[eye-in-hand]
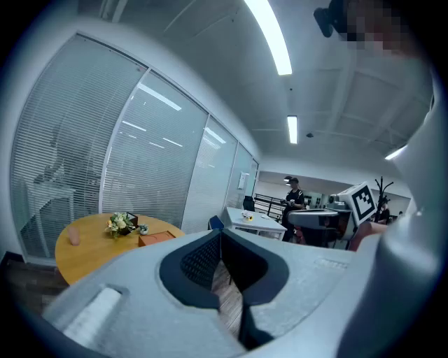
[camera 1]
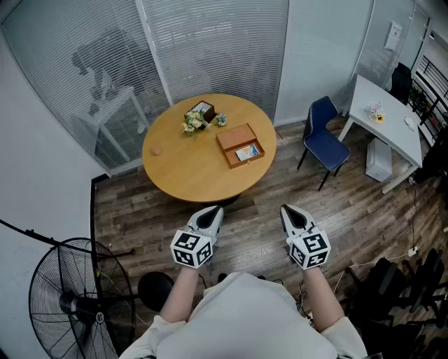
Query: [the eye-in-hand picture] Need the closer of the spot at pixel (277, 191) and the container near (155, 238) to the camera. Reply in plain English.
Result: It looks like the container near (155, 238) is nearer.
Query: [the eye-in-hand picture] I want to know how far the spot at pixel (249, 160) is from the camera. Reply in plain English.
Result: Roughly 3.41 metres from the viewpoint.
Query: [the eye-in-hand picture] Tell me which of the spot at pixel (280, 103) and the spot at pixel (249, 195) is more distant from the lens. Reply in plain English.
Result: The spot at pixel (249, 195) is farther.
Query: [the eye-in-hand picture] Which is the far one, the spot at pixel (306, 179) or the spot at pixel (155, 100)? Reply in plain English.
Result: The spot at pixel (306, 179) is the farther one.
